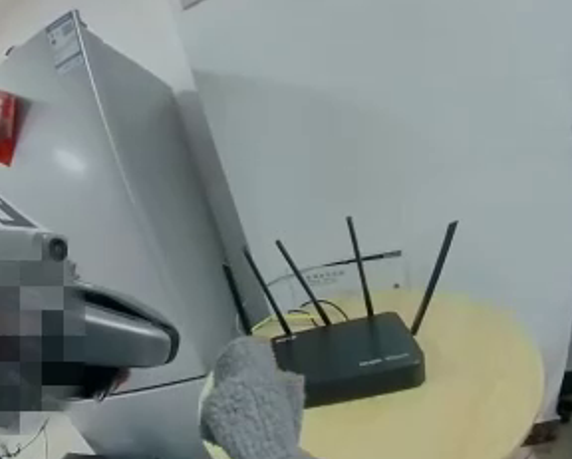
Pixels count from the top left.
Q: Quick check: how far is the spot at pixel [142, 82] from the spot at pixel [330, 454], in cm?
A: About 89.2 cm, straight-line.
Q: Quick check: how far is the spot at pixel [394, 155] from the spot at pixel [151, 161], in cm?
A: About 54.5 cm, straight-line.
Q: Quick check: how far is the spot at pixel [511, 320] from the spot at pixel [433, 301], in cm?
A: About 16.8 cm, straight-line.
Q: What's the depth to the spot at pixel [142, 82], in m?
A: That's 0.735 m.
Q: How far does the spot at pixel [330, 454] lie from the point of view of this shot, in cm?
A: Its depth is about 27.2 cm.
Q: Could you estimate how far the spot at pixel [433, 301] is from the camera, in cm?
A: Approximately 58.9 cm.
